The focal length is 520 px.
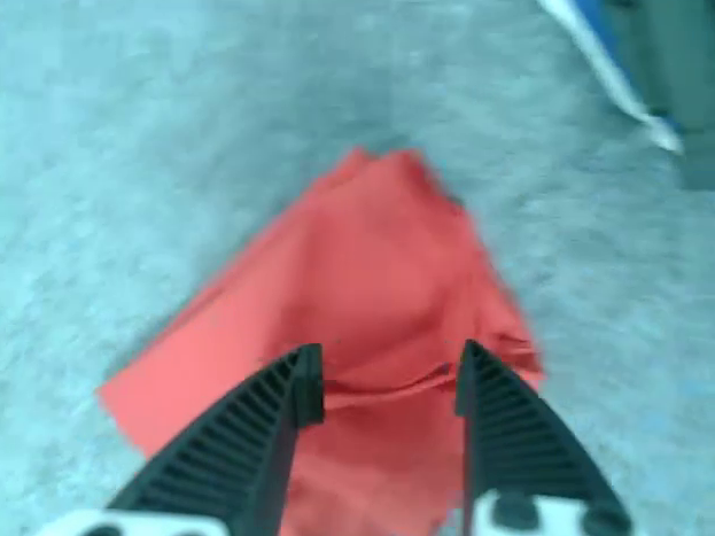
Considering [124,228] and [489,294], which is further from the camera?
[124,228]

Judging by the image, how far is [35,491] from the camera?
24.1 cm

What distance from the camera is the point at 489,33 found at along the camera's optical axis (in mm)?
214

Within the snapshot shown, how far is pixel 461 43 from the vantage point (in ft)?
0.705

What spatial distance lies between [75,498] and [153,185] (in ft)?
0.491

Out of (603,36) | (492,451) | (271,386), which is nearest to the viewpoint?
(492,451)

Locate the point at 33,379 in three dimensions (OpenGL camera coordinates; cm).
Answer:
(-15.1, -5.2, -24.0)

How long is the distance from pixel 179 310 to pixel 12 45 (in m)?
0.144

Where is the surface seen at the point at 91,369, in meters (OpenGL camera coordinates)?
(-0.122, -0.046, -0.237)

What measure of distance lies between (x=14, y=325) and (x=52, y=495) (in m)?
0.081

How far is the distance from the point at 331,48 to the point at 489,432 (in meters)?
0.179

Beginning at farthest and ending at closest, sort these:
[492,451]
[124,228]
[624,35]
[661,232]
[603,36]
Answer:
[124,228] > [661,232] > [603,36] > [624,35] > [492,451]

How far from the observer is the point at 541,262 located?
215mm

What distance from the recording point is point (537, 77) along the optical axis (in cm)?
21.2

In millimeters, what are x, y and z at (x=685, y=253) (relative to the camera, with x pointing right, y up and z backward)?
(131, 6, -209)

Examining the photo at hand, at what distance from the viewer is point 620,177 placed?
0.211 meters

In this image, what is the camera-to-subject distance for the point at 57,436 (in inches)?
9.43

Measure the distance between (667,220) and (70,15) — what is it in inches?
10.65

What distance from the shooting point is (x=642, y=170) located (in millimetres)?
210

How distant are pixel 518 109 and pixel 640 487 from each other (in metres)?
0.162

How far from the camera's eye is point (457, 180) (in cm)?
21.7

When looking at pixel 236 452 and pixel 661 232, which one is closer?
pixel 236 452
